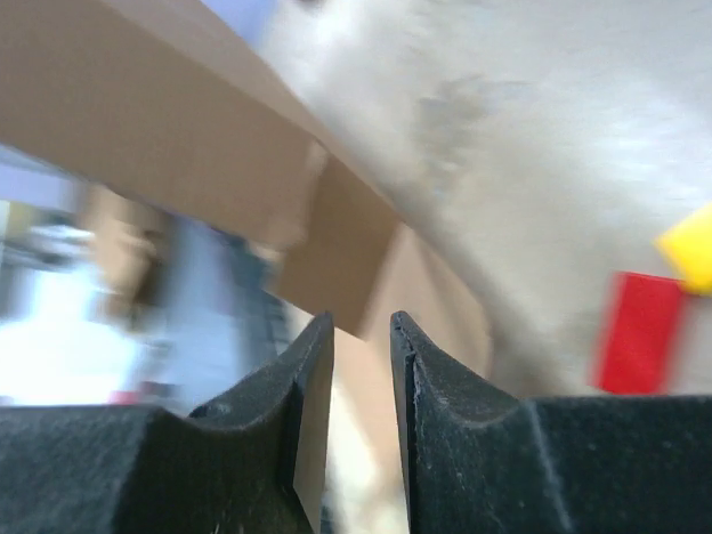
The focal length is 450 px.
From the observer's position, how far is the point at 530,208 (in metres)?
0.280

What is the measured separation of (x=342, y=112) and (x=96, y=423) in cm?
51.6

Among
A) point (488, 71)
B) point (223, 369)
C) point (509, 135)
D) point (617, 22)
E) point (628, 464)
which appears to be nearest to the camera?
point (628, 464)

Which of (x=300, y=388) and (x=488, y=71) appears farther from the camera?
(x=488, y=71)

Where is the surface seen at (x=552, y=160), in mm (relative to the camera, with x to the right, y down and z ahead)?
(120, -65, 271)

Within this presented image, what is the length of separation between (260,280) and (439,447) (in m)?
0.579

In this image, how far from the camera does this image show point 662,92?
22.3cm

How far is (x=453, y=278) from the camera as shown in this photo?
0.313 meters

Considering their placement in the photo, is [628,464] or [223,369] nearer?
[628,464]

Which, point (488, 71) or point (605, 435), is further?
point (488, 71)

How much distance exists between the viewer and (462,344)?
29.6cm

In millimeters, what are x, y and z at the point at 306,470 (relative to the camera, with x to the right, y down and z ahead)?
(-9, 38, 82)

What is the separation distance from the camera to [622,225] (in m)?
0.229

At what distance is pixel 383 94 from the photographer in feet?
1.462

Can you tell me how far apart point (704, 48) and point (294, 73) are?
55.0 centimetres

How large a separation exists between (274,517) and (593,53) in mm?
295

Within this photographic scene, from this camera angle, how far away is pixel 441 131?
364mm

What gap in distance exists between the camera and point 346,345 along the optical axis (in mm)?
426

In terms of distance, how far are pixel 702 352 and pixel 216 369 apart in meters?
0.660

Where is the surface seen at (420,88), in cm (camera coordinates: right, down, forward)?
(5.7, -15.8, 39.7)

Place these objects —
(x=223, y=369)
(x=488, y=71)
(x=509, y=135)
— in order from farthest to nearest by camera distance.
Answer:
(x=223, y=369), (x=488, y=71), (x=509, y=135)

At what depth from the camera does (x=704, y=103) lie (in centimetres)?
20.6

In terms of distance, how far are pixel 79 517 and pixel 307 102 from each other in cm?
62.3
